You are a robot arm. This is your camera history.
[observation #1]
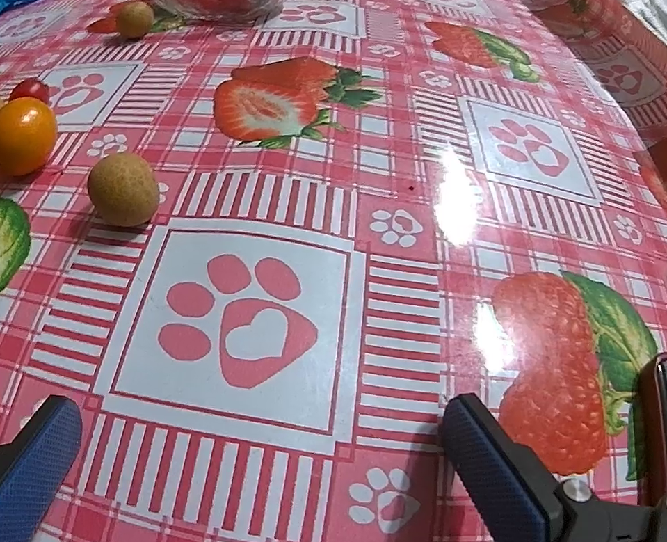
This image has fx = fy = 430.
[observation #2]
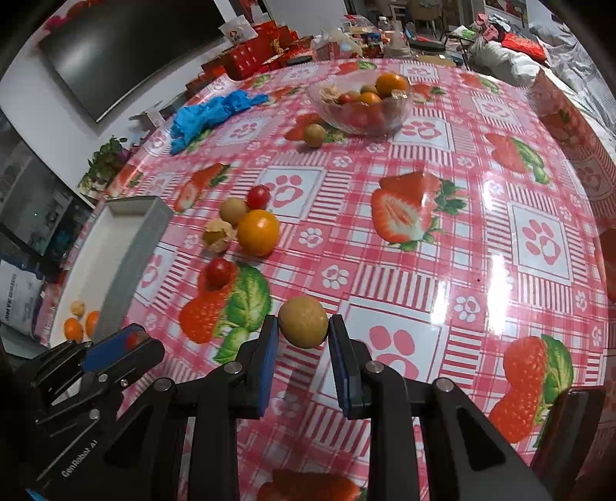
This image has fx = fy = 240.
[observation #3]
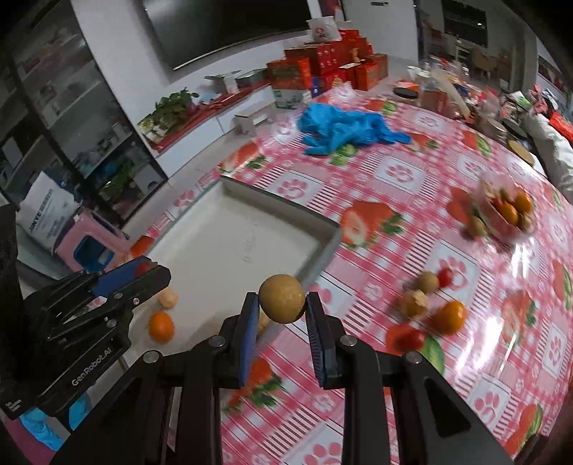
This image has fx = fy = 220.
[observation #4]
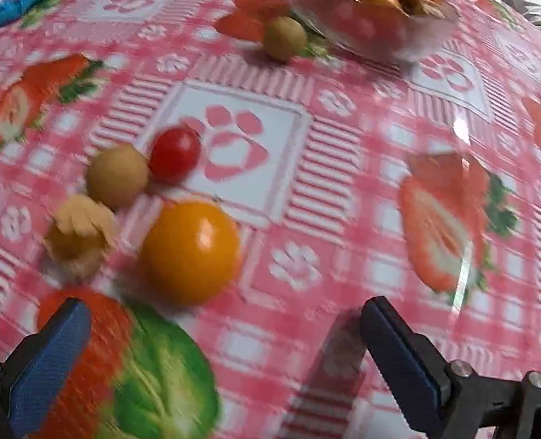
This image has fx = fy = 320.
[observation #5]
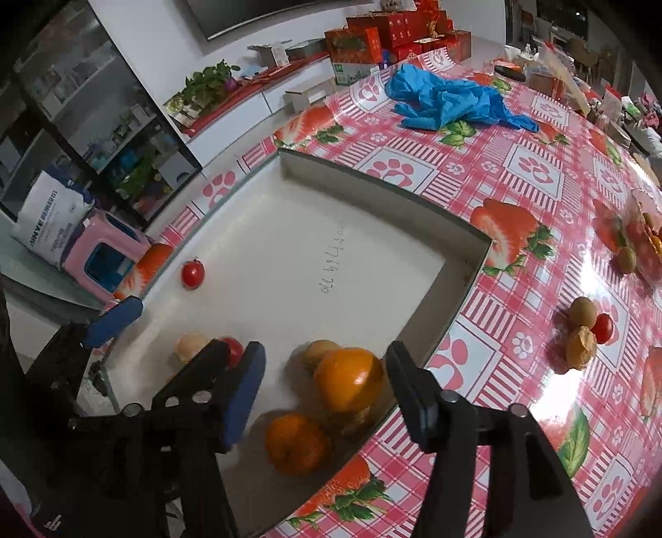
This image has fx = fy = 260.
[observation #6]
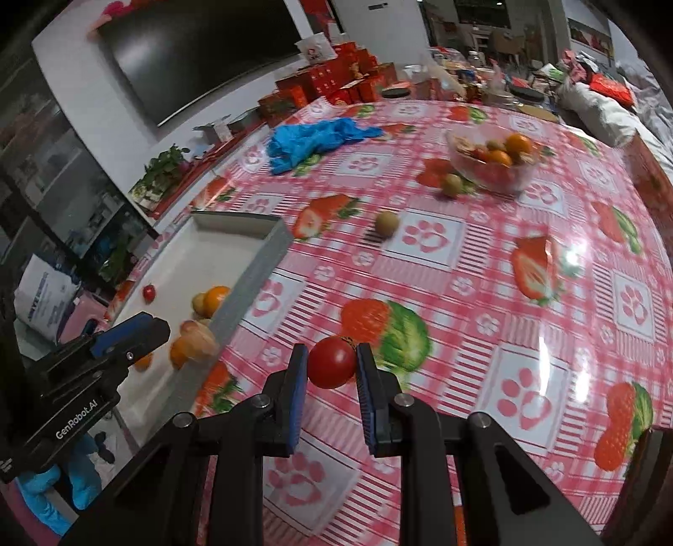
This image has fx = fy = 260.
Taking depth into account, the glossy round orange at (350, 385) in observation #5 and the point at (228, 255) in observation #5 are 16.6 cm apart.
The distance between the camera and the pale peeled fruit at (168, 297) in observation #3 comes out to 24.1 cm.
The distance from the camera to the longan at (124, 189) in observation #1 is 12.8 cm.
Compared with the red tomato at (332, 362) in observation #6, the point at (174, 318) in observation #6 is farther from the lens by 17.7 cm.
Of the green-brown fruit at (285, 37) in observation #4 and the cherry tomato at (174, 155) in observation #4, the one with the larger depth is the green-brown fruit.
